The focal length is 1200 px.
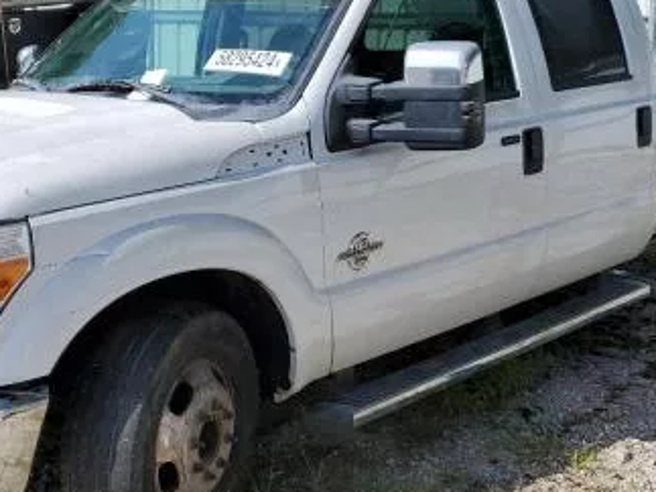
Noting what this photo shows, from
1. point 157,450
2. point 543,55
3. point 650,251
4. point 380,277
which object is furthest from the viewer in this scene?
point 650,251

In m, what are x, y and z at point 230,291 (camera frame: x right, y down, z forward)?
(-0.32, 0.15, 3.95)

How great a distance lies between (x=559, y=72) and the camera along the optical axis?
512 centimetres

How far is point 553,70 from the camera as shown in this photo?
5084 mm

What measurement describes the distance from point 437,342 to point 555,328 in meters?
0.55

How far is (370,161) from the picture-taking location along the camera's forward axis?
164 inches

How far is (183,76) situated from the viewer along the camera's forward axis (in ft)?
14.0

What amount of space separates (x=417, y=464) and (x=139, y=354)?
153 centimetres

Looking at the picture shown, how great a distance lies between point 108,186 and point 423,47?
3.61ft

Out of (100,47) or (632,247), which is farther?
(632,247)

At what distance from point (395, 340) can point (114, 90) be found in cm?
137

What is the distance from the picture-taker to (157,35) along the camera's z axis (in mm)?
4573

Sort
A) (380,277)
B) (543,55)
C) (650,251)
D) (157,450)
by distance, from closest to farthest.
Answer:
(157,450) < (380,277) < (543,55) < (650,251)

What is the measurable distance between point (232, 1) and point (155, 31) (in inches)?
13.4

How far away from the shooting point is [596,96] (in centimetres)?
531

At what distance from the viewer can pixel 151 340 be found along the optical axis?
357cm

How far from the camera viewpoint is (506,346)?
16.3 ft

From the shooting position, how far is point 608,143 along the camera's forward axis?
5356 millimetres

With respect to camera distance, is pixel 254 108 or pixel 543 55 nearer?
pixel 254 108

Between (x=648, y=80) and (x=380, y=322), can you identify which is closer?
(x=380, y=322)

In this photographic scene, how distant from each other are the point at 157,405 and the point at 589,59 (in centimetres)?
275

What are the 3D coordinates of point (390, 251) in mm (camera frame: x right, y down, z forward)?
(222, 18, 4294)

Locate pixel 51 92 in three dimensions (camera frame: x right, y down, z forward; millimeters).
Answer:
(-1040, -579, 4454)
